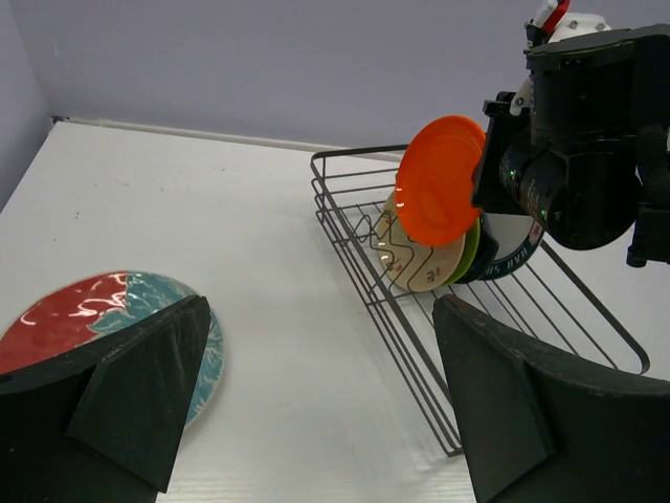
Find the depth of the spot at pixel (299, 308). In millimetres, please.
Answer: 513 mm
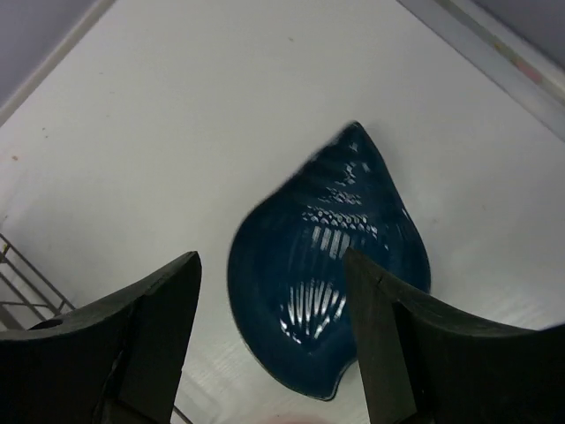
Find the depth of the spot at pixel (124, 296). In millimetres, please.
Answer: 95 mm
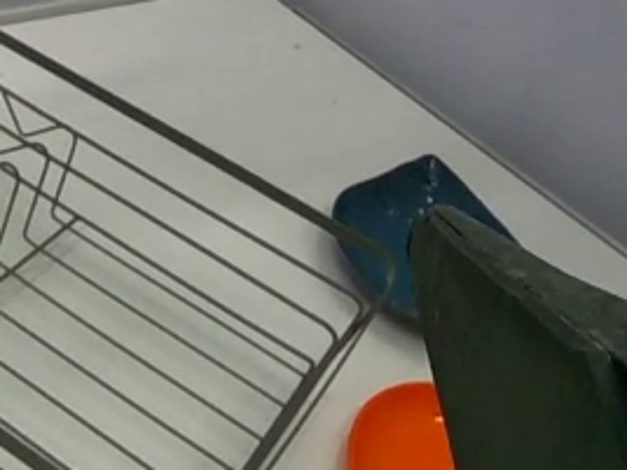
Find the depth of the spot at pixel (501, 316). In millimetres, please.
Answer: 114 mm
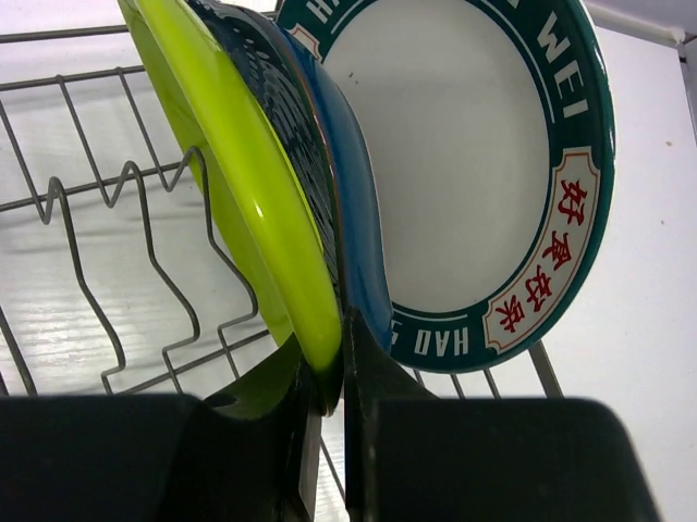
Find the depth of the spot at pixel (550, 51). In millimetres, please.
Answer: 134 mm
